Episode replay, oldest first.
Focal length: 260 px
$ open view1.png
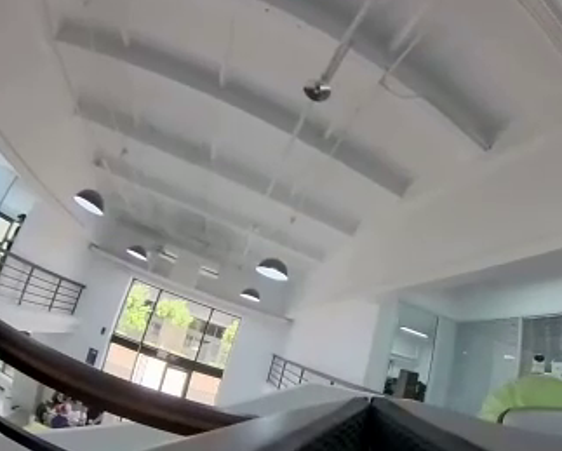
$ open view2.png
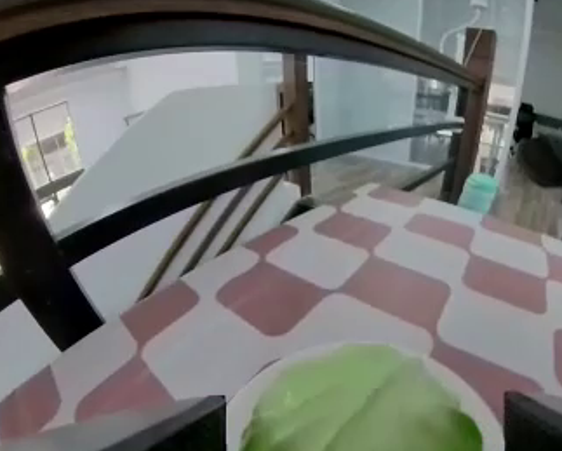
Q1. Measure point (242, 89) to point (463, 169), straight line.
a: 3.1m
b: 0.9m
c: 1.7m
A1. c

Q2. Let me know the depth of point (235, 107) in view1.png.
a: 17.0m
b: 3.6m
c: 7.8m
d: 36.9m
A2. b

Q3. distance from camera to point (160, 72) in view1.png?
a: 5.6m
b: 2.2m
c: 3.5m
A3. c

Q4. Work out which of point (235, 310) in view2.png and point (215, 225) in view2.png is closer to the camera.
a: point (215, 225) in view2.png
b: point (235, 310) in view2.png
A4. b

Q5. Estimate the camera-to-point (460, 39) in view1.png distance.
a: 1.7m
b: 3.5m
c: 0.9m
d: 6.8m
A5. a

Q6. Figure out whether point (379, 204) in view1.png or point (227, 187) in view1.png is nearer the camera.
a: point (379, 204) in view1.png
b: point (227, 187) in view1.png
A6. a

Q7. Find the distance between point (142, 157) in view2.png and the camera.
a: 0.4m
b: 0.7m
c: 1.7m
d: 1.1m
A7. c

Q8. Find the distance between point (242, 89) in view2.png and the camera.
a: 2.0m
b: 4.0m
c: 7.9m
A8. a

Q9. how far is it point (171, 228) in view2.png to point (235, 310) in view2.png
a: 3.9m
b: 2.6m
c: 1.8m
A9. c

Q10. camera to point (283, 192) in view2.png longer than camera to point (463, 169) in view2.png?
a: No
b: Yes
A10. b

